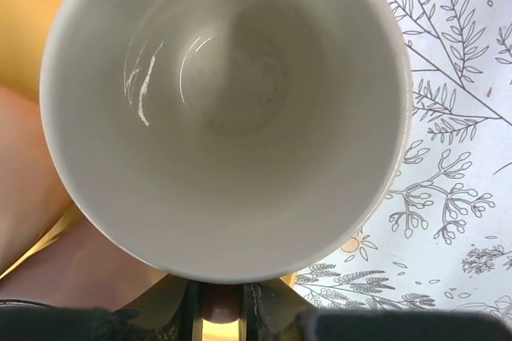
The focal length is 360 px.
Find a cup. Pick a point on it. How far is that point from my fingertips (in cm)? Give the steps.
Where the fingertips would meet: pixel (222, 249), depth ≈ 14.9 cm
Cup: pixel (225, 118), depth ≈ 14.9 cm
Ahead = object depth - fingertip depth = 14.9 - 14.9 = 0.0 cm
Right of the fingertips ≈ 0.1 cm
Down from the fingertips ≈ -5.4 cm
Total distance = √(ahead² + right² + down²) = √(0.0² + 0.1² + (-5.4)²) = 5.4 cm
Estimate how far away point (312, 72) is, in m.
0.110
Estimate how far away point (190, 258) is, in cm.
9.0
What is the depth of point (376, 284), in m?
0.215
